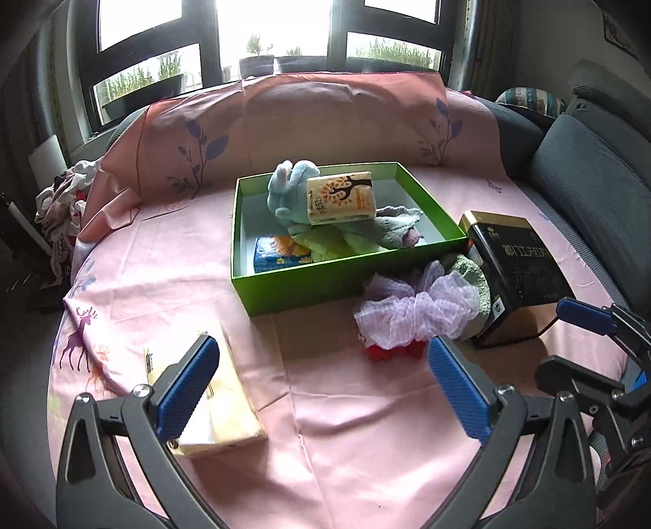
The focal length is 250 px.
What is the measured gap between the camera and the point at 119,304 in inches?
10.30

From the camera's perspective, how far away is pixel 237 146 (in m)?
0.459

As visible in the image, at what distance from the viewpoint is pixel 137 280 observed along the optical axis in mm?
292

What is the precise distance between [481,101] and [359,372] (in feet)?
2.868

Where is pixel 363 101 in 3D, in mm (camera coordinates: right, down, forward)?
(83, -375, 473)

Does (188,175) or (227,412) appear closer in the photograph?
(227,412)

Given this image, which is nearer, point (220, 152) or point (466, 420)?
point (466, 420)

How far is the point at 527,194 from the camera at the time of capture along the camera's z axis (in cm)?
55.6

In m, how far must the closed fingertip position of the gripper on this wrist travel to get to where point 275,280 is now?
0.117

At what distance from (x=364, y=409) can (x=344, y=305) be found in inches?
4.75

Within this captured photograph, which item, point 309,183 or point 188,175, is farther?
point 188,175

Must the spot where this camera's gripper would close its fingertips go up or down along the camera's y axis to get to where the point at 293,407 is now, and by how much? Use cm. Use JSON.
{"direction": "down", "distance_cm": 9.6}

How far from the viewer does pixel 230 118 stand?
1.397ft

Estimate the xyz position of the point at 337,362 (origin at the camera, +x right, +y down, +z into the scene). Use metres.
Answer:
(0.011, 0.096, 0.238)

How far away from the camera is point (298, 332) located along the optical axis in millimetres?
261

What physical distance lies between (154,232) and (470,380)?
0.472 meters

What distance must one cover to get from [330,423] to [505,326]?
0.195 m

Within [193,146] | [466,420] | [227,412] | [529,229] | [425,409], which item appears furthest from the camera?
[193,146]

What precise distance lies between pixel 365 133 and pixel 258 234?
1.143 ft

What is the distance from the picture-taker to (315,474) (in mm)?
159

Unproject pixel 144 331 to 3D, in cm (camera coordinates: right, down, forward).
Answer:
(-22.9, 8.2, 24.4)

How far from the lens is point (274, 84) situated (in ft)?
1.436

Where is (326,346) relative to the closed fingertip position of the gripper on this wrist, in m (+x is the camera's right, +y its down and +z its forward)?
(0.000, 0.048, 0.120)

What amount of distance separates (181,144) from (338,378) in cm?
52.5

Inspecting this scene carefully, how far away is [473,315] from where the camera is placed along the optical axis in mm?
201

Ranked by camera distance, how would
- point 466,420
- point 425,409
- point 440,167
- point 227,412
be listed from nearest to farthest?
point 466,420 < point 227,412 < point 425,409 < point 440,167

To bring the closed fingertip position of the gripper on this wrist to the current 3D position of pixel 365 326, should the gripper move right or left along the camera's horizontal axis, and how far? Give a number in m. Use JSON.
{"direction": "right", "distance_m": 0.036}
